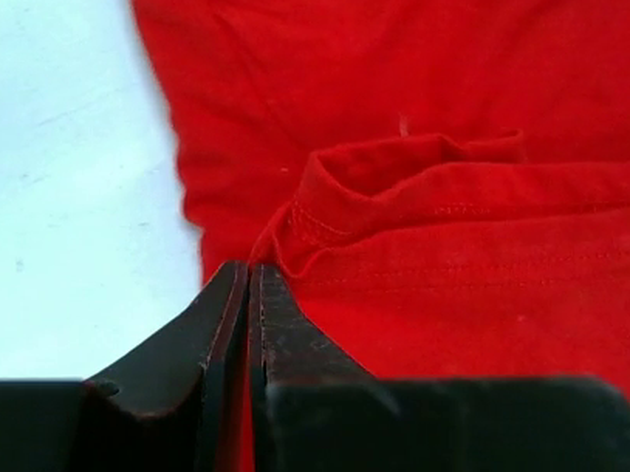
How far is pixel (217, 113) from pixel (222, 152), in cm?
1.4 cm.
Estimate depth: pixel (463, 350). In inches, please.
8.2 in.
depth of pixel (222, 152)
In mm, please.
213 mm.
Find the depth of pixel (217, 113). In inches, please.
8.4 in.
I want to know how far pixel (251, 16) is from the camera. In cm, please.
21.4 cm.
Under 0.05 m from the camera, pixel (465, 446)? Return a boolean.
True
